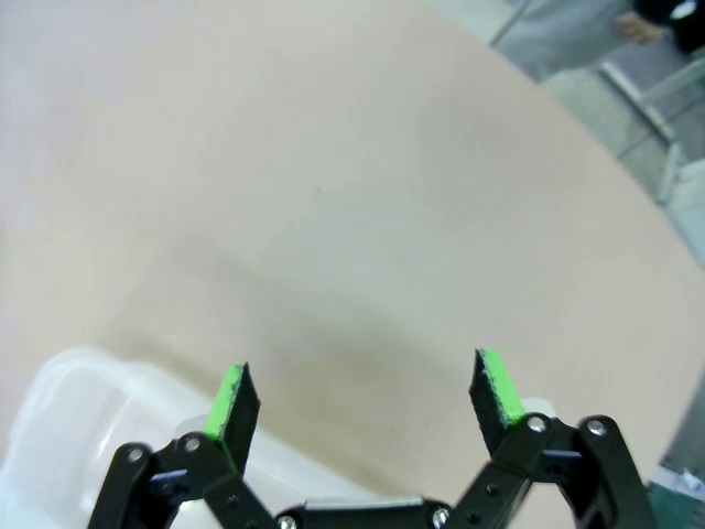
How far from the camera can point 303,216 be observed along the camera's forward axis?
11.04 inches

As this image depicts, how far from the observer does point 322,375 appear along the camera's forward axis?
27.7cm

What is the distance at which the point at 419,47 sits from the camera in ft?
0.99

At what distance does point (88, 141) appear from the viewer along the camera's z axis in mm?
260

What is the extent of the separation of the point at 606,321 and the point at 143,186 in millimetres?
404

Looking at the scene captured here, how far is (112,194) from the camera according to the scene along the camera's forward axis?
262 millimetres

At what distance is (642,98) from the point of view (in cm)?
144.5

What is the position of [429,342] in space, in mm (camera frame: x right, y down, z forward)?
(56, 51, 288)

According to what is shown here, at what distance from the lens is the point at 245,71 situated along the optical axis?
0.28 m

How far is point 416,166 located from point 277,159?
0.344ft

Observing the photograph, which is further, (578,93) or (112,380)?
(578,93)

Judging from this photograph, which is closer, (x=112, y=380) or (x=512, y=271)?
(x=112, y=380)

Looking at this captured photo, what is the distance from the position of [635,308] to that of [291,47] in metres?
0.39

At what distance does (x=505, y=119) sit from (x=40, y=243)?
0.40 m

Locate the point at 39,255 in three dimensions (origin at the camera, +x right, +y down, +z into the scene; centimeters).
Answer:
(-25.2, -1.4, 25.0)

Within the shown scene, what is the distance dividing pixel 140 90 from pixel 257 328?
0.701 feet

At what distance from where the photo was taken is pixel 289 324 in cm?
27.5

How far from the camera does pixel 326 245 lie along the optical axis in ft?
0.92

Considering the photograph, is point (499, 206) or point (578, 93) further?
point (578, 93)

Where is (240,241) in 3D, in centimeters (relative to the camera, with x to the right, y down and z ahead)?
(-7.9, -2.2, 27.4)

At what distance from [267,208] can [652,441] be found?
447 mm
